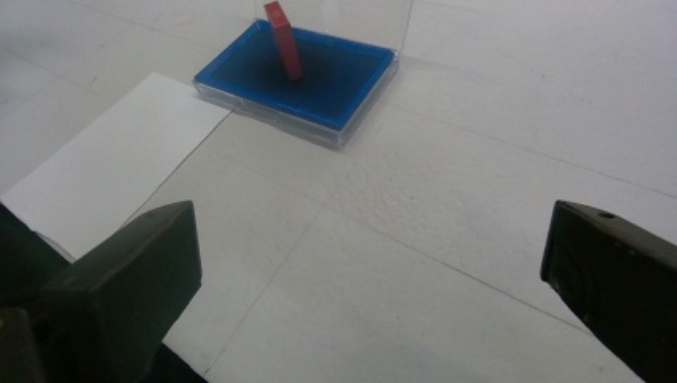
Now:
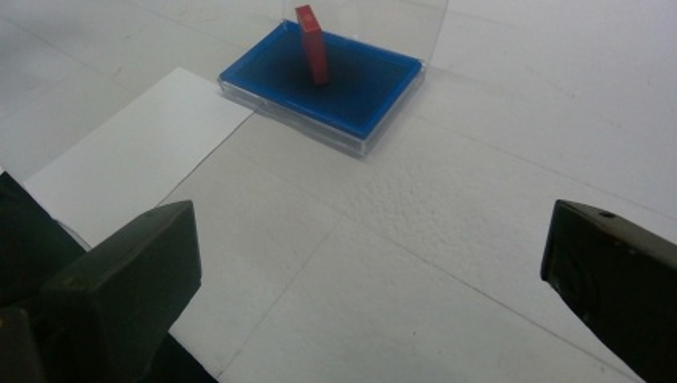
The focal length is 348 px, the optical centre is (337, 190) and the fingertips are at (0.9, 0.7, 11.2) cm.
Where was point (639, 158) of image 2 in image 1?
[609, 132]
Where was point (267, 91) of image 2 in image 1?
[242, 90]
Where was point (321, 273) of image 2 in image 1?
[303, 265]
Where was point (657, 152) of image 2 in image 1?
[626, 125]
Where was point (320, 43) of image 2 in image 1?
[290, 38]
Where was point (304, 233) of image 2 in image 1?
[285, 227]
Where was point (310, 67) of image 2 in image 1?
[283, 64]
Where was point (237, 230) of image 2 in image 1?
[218, 228]
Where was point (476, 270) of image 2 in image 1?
[456, 251]
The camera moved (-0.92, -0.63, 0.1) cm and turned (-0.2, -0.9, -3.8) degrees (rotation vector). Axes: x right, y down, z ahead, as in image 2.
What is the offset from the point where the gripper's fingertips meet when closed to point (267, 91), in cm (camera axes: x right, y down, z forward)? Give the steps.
In image 1: (242, 90)
Lens distortion: small
With the camera's turn undone = (242, 90) rotated by (0.2, 0.9, 3.8) degrees = (255, 83)
Parallax in x = 255 − 267 = -12 px
Pixels from centre = 255 − 337 = -82 px
Depth = (focal length × move right − pixels from centre × move ahead) / parallax = (348 × (-0.92) − (-82) × 0.1) / (-12) = (-320.16 − (-8.2)) / (-12) = -311.96 / (-12) = 26.0 cm
Right of the camera = (x − centre x) × depth / focal length = (267 − 337) × 26.0 / 348 = -5.2 cm
Down from the camera = (y − centre y) × depth / focal length = (91 − 190) × 26.0 / 348 = -7.4 cm
From the fingertips = (right, down, depth) − fingertips = (-5.2, -7.4, 26.0) − (0.9, 0.7, 11.2) = (-6.1, -8.1, 14.8) cm
If I closed now, would that point be between the fingertips? no
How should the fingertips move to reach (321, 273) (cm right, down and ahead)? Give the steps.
In image 1: (303, 265)
Lens distortion: small
With the camera's turn undone = (303, 265) rotated by (0.2, 0.9, 3.8) degrees = (304, 261)
Parallax in x = 304 − 321 = -17 px
Pixels from centre = 304 − 337 = -33 px
Depth = (focal length × move right − pixels from centre × move ahead) / parallax = (348 × (-0.92) − (-33) × 0.1) / (-17) = (-320.16 − (-3.3)) / (-17) = -316.86 / (-17) = 18.6 cm
Right of the camera = (x − centre x) × depth / focal length = (321 − 337) × 18.6 / 348 = -0.9 cm
Down from the camera = (y − centre y) × depth / focal length = (273 − 190) × 18.6 / 348 = 4.4 cm
From the fingertips = (right, down, depth) − fingertips = (-0.9, 4.4, 18.6) − (0.9, 0.7, 11.2) = (-1.8, 3.7, 7.4) cm
If I closed now, would that point be between the fingertips? no
